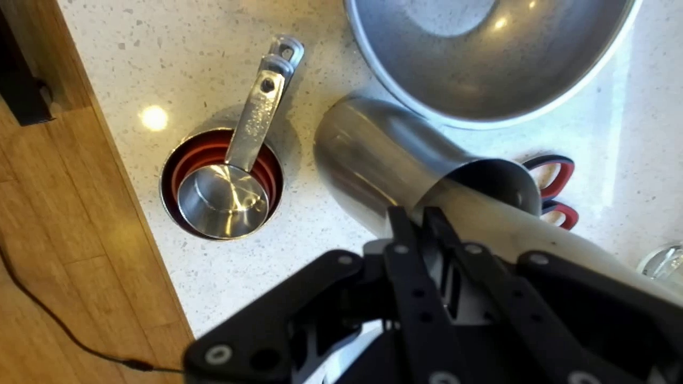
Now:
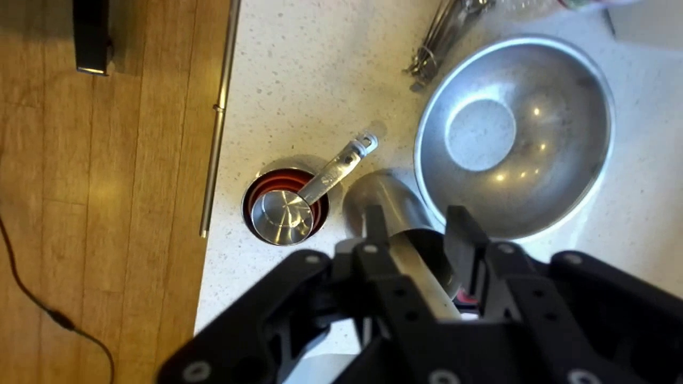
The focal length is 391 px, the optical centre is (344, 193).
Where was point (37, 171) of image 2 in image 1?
[43, 241]
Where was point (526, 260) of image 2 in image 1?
on the gripper
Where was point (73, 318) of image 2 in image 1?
[148, 359]
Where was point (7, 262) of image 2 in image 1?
[63, 333]
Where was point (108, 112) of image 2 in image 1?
[78, 156]
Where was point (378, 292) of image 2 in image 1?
on the gripper
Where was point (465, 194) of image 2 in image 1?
[460, 70]
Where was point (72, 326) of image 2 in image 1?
[151, 367]
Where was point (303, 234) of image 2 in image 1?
[261, 212]
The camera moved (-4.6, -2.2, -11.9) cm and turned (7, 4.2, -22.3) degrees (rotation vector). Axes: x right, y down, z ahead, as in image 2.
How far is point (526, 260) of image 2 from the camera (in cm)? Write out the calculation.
In image 1: it moves with the camera, so can't triangulate
Estimated depth ≈ 12.3 cm
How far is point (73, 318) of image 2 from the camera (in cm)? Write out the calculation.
In image 1: (148, 359)
Lens distortion: small
Corrected for the turn = (148, 359) rotated by (-7, -4.2, 22.3) degrees = (36, 323)
Parallax in x = 36 - 73 = -37 px
Pixels from centre = 36 - 344 = -308 px
Depth = (focal length × move right - pixels from centre × move ahead) / parallax = (391 × (-4.6) - (-308) × (-11.9)) / (-37) = (-1798.6 - 3665.2) / (-37) = -5463.8 / (-37) = 147.7 cm
